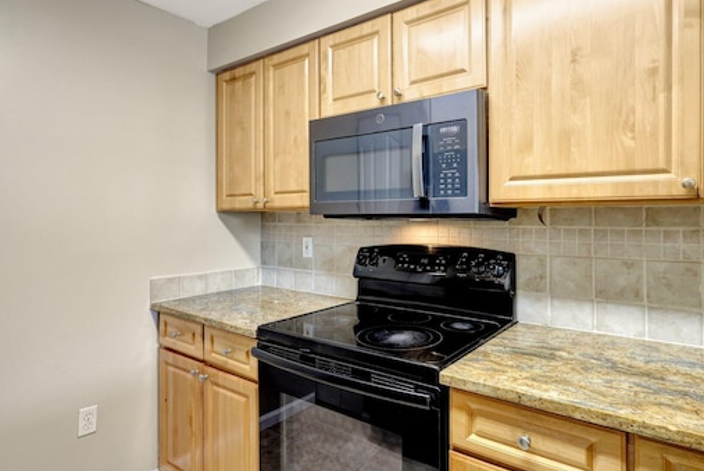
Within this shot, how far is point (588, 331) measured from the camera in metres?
1.42

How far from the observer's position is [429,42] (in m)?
1.46

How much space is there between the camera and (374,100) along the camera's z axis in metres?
1.62

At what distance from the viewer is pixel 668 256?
50.5 inches

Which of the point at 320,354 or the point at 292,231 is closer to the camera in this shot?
the point at 320,354

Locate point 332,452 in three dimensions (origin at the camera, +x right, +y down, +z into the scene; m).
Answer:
(-0.06, 0.73, 1.41)

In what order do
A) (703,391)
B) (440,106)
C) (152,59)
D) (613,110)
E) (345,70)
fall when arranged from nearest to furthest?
(703,391)
(613,110)
(440,106)
(345,70)
(152,59)

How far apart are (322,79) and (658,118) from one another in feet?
4.16

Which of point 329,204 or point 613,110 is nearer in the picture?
point 613,110

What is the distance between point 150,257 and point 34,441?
0.84m

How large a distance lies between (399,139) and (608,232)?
0.81 m

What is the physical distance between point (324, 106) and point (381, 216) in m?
0.56

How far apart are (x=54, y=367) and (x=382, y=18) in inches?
77.1

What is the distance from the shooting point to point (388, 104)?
158cm

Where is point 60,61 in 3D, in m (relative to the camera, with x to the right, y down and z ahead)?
(-1.22, -0.73, 1.80)

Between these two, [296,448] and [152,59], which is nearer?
[296,448]

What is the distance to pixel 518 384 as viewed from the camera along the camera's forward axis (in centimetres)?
100

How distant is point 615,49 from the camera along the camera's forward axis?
1094mm

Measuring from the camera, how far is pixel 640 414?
0.83 metres

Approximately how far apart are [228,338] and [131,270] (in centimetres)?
67

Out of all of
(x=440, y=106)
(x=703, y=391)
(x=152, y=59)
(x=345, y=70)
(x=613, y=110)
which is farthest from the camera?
(x=152, y=59)

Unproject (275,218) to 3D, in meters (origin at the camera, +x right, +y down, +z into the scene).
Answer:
(-0.45, -0.10, 2.52)

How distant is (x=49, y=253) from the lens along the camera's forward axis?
1797mm
